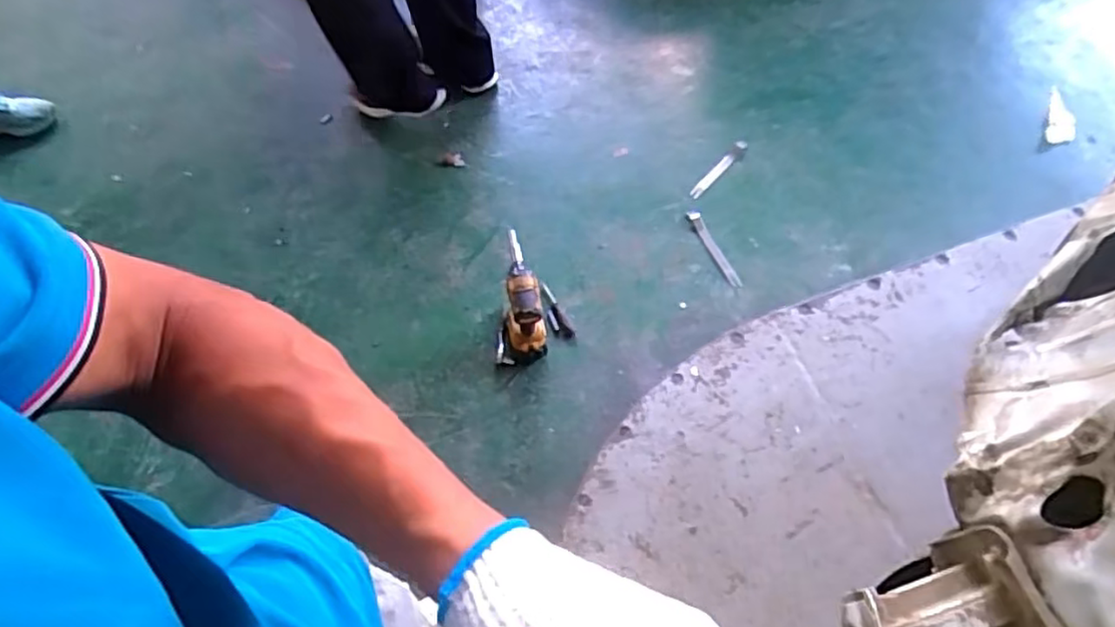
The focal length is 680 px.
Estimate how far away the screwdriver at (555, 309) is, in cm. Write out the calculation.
Opposite edges: (540, 282), (573, 339)
True size across the view ≈ 15.2 cm
Apparent size = √((573 − 540)² + (339 − 282)²) = 66 px
Depth = focal length × true size / apparent size = 680 × 15.2 / 66 = 156.6 cm
